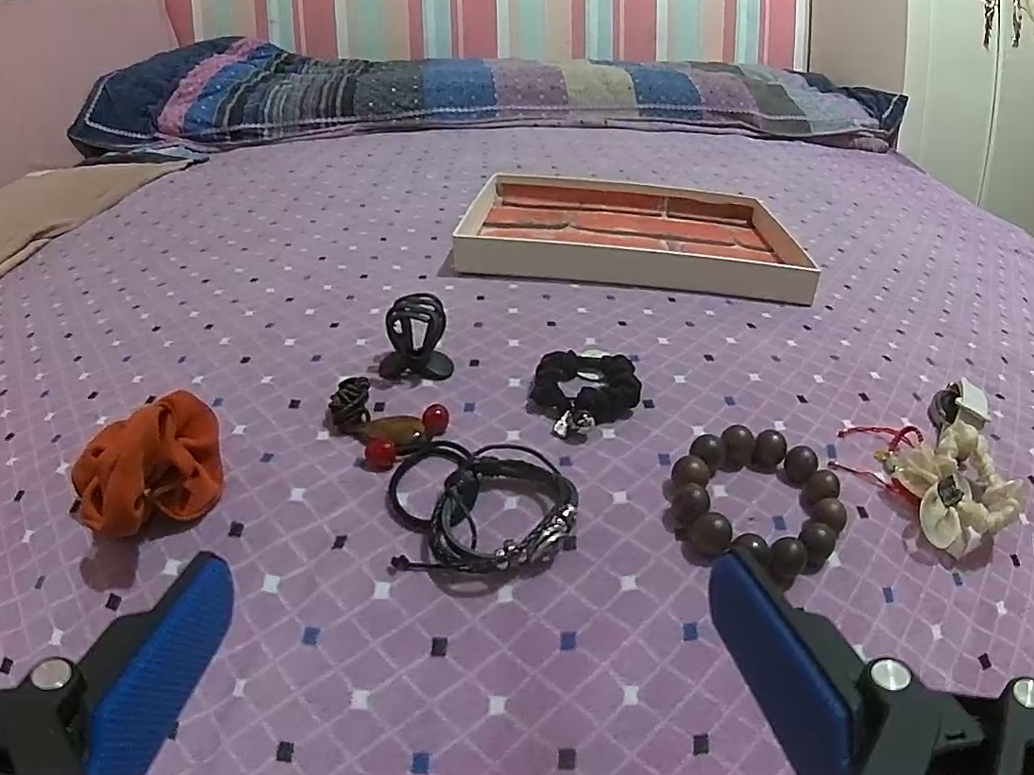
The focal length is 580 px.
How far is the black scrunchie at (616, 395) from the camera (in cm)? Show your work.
Physical size ≈ 6.5 cm
Edges: (529, 395), (641, 395)
Size in pixels = 641 - 529 = 112 px
Distance from the camera = focal length * physical size / size in pixels = 580 * 6.5 / 112 = 33.7 cm
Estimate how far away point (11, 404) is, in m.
0.349
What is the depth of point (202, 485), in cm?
26.6
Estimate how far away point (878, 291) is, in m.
0.488
